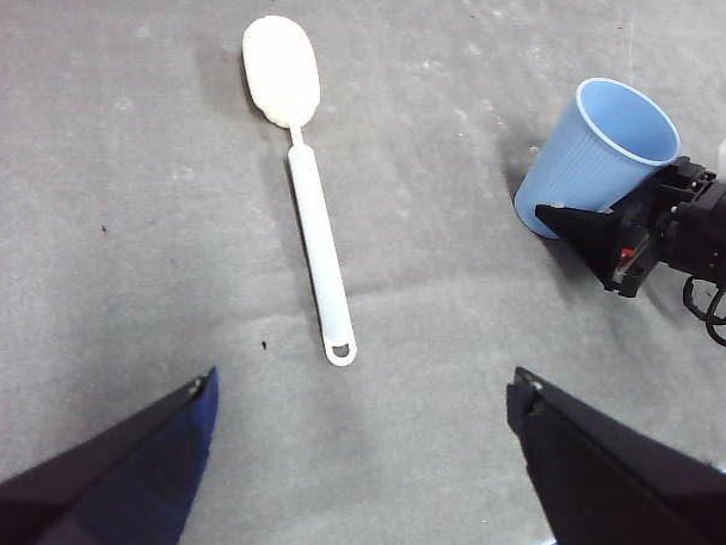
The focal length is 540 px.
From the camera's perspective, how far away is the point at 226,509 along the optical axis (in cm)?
27.6

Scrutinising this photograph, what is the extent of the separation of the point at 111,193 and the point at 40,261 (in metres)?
0.064

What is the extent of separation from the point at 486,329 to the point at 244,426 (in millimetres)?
181

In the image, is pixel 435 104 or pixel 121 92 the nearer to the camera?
pixel 121 92

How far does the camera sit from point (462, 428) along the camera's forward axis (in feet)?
1.109

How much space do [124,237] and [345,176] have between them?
0.168 metres

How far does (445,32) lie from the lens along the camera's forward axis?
22.52 inches

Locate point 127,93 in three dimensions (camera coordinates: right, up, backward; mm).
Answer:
(-173, 131, -403)

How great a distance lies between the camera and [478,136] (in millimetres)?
498

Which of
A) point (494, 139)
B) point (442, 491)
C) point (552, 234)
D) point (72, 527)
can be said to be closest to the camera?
point (72, 527)

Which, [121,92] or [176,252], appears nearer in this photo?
[176,252]

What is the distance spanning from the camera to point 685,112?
63.2cm

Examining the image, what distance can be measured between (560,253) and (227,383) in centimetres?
28.9

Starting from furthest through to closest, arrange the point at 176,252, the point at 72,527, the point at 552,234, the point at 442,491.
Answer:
1. the point at 552,234
2. the point at 176,252
3. the point at 442,491
4. the point at 72,527

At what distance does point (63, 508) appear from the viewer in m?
0.074

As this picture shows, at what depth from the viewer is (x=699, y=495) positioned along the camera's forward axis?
73mm

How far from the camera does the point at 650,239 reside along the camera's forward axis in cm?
36.0

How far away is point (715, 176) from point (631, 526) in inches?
13.82

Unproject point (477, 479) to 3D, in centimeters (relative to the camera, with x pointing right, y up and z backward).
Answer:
(6.8, -12.4, -32.4)

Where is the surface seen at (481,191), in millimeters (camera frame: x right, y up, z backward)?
(101, 68, -460)

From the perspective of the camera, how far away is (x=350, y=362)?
338mm

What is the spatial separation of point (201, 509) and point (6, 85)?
0.314m

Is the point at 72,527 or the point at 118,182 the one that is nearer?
the point at 72,527
